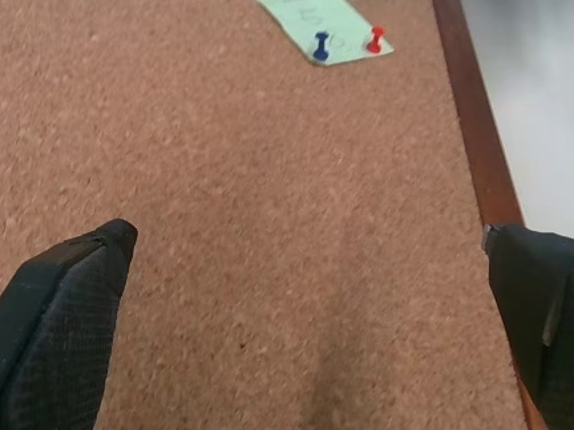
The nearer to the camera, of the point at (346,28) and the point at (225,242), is the point at (225,242).
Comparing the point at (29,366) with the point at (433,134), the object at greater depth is the point at (433,134).
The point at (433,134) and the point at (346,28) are 0.082 m apart.
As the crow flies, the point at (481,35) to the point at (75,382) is 0.299 m.
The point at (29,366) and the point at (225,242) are 0.128 m apart.
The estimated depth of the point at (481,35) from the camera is 0.302 m.
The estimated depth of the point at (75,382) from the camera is 0.073 m.
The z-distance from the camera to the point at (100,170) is 0.197 m.
